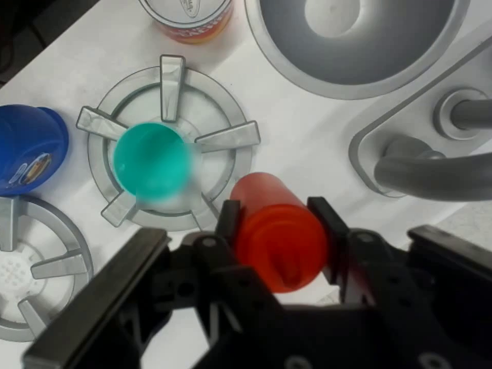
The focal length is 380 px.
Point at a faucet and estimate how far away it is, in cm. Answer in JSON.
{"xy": [460, 180], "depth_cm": 15.4}
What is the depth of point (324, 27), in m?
0.332
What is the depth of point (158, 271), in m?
0.117
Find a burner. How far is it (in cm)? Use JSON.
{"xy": [229, 137], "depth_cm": 27.4}
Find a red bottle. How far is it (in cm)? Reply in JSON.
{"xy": [284, 250], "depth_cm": 14.0}
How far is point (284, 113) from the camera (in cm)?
29.3
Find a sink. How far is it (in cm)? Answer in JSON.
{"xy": [384, 56], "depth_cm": 29.9}
